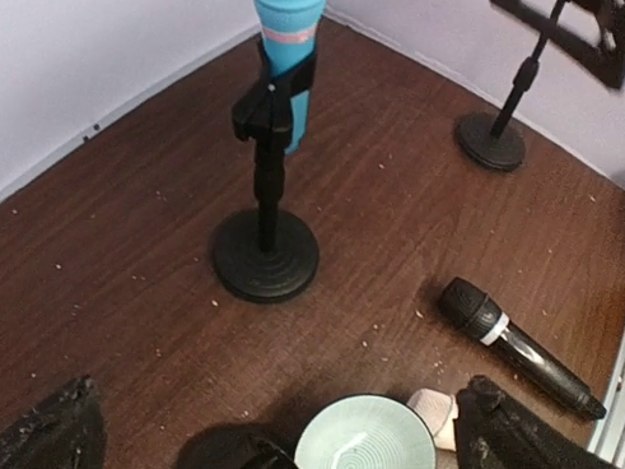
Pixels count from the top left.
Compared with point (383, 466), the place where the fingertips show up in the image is higher.
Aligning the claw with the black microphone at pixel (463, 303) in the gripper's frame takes 18 centimetres to the right and 17 centimetres down.
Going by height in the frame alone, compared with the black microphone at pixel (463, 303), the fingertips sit lower.
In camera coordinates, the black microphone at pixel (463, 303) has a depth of 38 centimetres.
